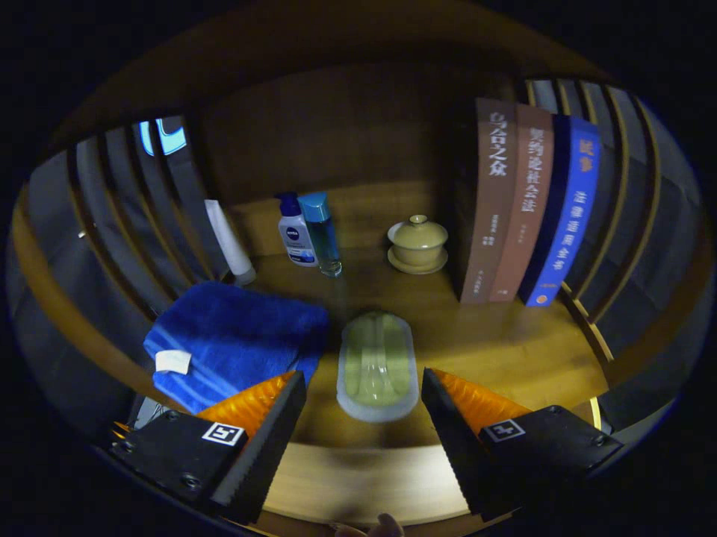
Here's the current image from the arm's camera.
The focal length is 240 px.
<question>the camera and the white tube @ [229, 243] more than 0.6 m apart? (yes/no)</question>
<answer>No.</answer>
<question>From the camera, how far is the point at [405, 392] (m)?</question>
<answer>0.176</answer>
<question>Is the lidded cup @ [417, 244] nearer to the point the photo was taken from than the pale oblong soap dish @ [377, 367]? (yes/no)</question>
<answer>No.</answer>
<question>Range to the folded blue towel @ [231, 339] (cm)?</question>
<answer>20.5</answer>
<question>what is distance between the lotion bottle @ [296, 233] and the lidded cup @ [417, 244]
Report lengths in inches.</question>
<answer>6.9</answer>
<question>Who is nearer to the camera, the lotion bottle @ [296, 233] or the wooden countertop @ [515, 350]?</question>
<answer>wooden countertop</answer>
